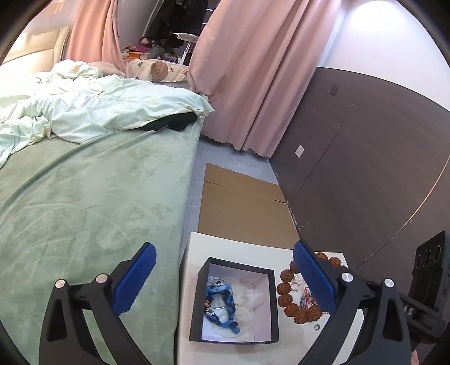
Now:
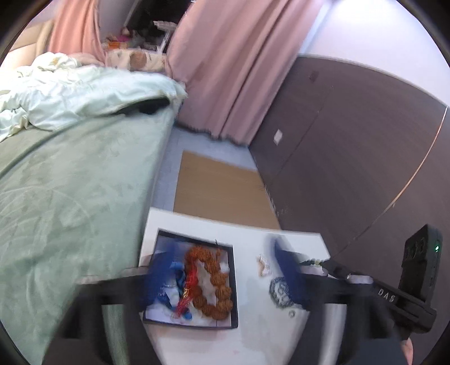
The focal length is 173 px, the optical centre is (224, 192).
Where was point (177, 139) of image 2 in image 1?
[200, 151]
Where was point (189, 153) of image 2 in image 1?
[212, 167]
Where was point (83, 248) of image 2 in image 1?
hidden
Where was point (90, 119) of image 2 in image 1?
[117, 133]
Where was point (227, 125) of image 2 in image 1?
[249, 138]
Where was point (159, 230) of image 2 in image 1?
[210, 259]
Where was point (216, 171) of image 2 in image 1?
[239, 186]
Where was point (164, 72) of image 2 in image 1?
[186, 84]
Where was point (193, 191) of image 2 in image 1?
[217, 205]
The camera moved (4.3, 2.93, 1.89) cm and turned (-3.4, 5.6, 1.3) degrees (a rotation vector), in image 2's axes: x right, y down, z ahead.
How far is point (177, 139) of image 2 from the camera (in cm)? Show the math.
Match in image 1: (200, 151)
Lens distortion: small
With the camera's turn undone = (200, 151) rotated by (3.4, -5.6, -1.3) degrees = (181, 140)
Parallax in x = 181 - 177 = 4 px, too small to triangulate
Estimated depth ≈ 143.3 cm
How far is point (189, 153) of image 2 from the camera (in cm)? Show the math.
Match in image 1: (212, 167)
Lens distortion: small
With the camera's turn undone = (212, 167) rotated by (3.4, -5.6, -1.3) degrees = (194, 157)
Parallax in x = 194 - 189 = 5 px, too small to triangulate
Estimated depth ≈ 133.0 cm
